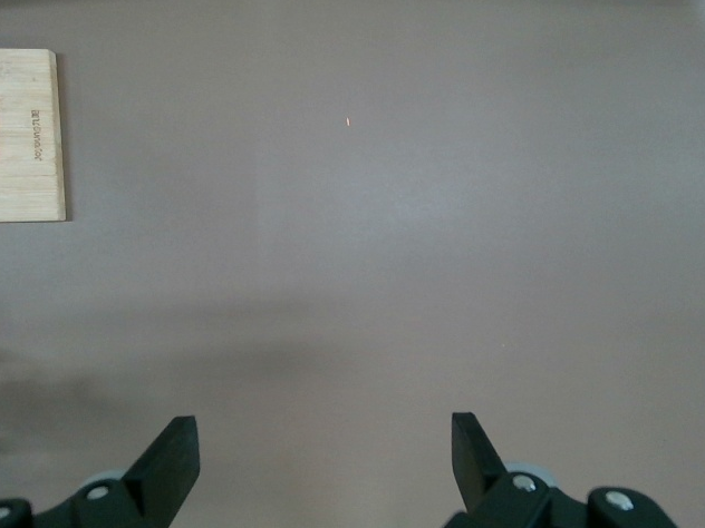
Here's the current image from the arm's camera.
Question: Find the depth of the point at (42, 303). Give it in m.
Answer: It's roughly 0.644 m from the lens.

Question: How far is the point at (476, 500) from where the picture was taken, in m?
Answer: It's about 0.121 m away.

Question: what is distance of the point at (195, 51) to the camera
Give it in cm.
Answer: Somewhere near 62.9 cm.

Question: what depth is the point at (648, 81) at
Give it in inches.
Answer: Roughly 25.7 in from the viewpoint.

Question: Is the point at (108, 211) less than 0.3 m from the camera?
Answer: no

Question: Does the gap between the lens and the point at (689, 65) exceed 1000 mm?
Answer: no

